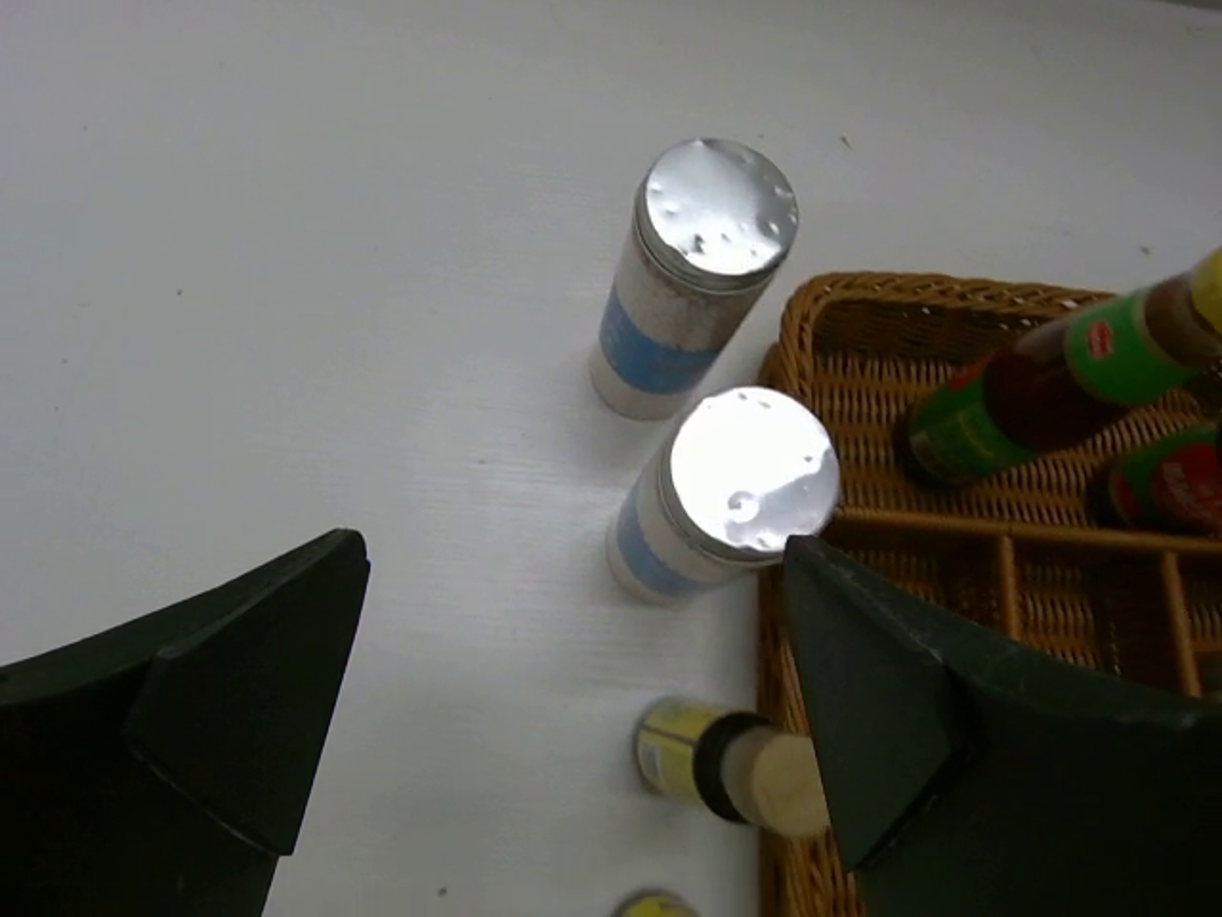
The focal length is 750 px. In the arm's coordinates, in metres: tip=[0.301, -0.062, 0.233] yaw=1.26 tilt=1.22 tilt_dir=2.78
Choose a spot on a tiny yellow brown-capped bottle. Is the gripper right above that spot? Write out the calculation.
Tiny yellow brown-capped bottle: pixel (711, 755)
Where the gripper would land: (513, 650)
Error right in the image: about 0.062 m
Error up in the image: about -0.042 m
Image right, in the arm's axes = (cos(yaw), sin(yaw)) = (cos(1.26), sin(1.26)) = (0.306, 0.952)
Image up, in the arm's axes = (-sin(yaw), cos(yaw)) = (-0.952, 0.306)
Move = error right * image right + error up * image up = 0.062 * (0.306, 0.952) + (-0.042) * (-0.952, 0.306) = (0.059, 0.046) m
Goal = tip + move = (0.301, -0.062) + (0.059, 0.046) = (0.360, -0.016) m
Distance to move = sqrt(0.059^2 + 0.046^2) = 0.075 m
Lined up (within 0.02 m)? 0.075 >= 0.02, so no
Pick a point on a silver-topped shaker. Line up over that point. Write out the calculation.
Silver-topped shaker: pixel (715, 211)
Where the gripper would land: (513, 650)
Error right in the image: about 0.057 m
Error up in the image: about 0.140 m
Image right, in the arm's axes = (cos(yaw), sin(yaw)) = (cos(1.26), sin(1.26)) = (0.306, 0.952)
Image up, in the arm's axes = (-sin(yaw), cos(yaw)) = (-0.952, 0.306)
Move = error right * image right + error up * image up = 0.057 * (0.306, 0.952) + 0.140 * (-0.952, 0.306) = (-0.116, 0.097) m
Goal = tip + move = (0.301, -0.062) + (-0.116, 0.097) = (0.185, 0.035) m
Distance to move = sqrt((-0.116)^2 + 0.097^2) = 0.151 m
Lined up before the move (within 0.02 m)? 0.151 >= 0.02, so no
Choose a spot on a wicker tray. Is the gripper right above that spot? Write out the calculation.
Wicker tray: pixel (1007, 553)
Where the gripper would land: (513, 650)
Error right in the image: about 0.219 m
Error up in the image: about 0.042 m
Image right, in the arm's axes = (cos(yaw), sin(yaw)) = (cos(1.26), sin(1.26)) = (0.306, 0.952)
Image up, in the arm's axes = (-sin(yaw), cos(yaw)) = (-0.952, 0.306)
Move = error right * image right + error up * image up = 0.219 * (0.306, 0.952) + 0.042 * (-0.952, 0.306) = (0.027, 0.221) m
Goal = tip + move = (0.301, -0.062) + (0.027, 0.221) = (0.328, 0.159) m
Distance to move = sqrt(0.027^2 + 0.221^2) = 0.223 m
Lined up (within 0.02 m)? 0.223 >= 0.02, so no
